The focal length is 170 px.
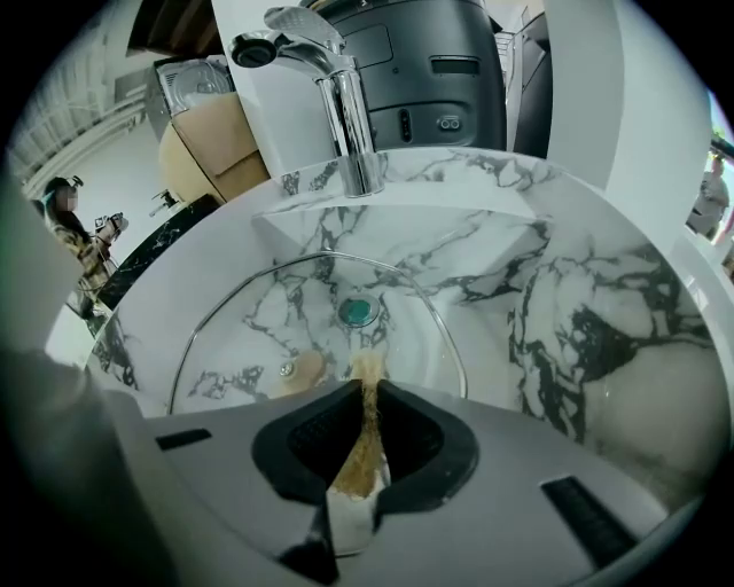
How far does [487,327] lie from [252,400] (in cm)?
29.8

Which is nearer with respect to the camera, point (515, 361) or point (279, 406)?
point (279, 406)

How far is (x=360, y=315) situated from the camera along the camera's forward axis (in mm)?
232

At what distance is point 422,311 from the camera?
21.7 centimetres

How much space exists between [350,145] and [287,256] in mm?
206

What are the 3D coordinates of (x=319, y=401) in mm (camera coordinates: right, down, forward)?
(-24, 51, 74)

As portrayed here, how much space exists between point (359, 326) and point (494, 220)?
185mm

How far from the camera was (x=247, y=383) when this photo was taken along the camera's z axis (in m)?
0.18

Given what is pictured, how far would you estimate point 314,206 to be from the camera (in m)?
0.19

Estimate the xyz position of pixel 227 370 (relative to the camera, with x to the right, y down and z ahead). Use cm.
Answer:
(-20.5, 11.0, 20.0)

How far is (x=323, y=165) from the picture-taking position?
0.706 feet

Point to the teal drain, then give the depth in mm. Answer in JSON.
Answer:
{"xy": [358, 308], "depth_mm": 241}

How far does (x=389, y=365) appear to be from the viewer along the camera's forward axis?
17.9 cm

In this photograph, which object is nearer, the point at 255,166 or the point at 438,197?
the point at 438,197

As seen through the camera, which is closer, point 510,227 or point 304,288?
point 510,227

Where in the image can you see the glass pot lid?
[270,326]

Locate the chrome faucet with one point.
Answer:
(340, 109)

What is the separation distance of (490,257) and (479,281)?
34 mm

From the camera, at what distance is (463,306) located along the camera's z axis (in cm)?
20.9

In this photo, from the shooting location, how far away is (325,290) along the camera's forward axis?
0.918 ft

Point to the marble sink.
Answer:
(572, 308)
